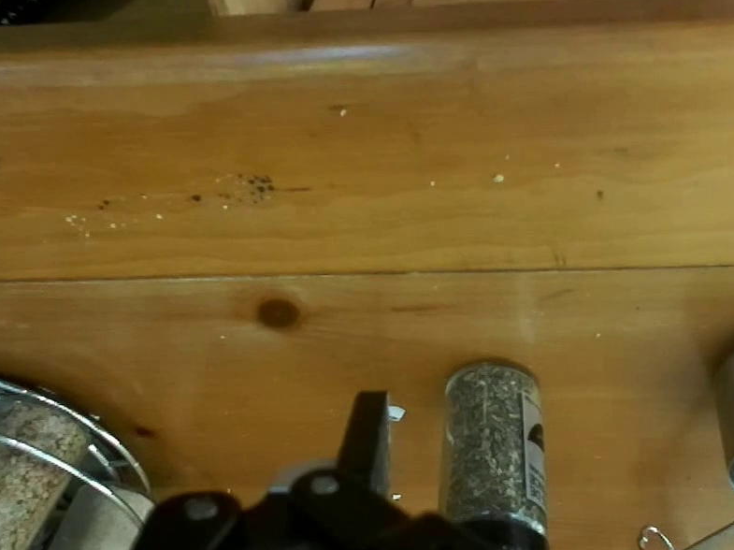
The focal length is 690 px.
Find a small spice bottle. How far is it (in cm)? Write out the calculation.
Position in the image: (492, 479)
Endpoints: (443, 465), (544, 462)
Span in pixels = √((544 - 443)² + (465 - 462)²) = 101 px
Real span ≈ 4.0 cm
Depth = focal length × real span / span in pixels = 690 × 4.0 / 101 = 27.3 cm
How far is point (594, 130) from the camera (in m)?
0.218
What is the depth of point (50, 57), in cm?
21.2
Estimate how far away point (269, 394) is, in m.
0.322
